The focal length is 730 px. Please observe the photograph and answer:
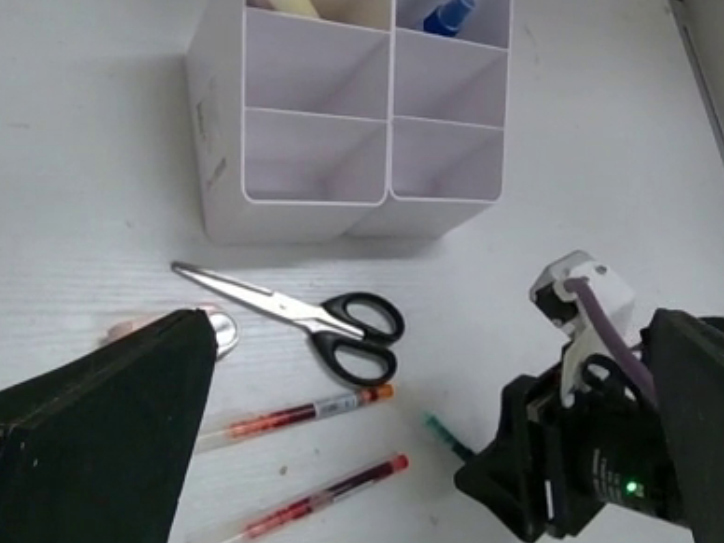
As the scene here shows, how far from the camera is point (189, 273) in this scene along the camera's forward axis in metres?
0.461

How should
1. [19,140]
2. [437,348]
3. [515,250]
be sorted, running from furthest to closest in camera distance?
[515,250] > [437,348] > [19,140]

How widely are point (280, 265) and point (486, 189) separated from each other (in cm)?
15.3

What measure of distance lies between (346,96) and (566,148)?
26.4 cm

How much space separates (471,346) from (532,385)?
14.6cm

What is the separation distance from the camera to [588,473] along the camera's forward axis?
0.390m

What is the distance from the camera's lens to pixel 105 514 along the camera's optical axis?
11.2 cm

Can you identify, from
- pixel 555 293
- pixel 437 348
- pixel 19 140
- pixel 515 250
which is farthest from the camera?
pixel 515 250

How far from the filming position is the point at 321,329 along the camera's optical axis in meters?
0.488

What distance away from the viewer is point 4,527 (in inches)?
3.53

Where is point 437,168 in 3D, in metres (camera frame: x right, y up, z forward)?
(0.057, 0.077, 0.543)

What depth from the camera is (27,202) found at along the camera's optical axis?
17.14 inches

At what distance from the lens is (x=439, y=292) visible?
545 mm

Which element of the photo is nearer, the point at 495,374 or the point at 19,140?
the point at 19,140

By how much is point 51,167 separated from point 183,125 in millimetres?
86

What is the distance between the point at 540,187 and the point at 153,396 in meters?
0.548

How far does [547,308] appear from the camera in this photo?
0.394 metres

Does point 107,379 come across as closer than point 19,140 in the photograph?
Yes

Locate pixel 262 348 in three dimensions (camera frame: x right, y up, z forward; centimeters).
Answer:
(-6.1, -4.7, 46.8)

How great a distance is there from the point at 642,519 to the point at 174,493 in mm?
520

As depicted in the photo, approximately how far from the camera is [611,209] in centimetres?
66.7

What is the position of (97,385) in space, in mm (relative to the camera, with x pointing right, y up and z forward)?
(-37, -16, 109)

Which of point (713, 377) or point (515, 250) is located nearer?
point (713, 377)
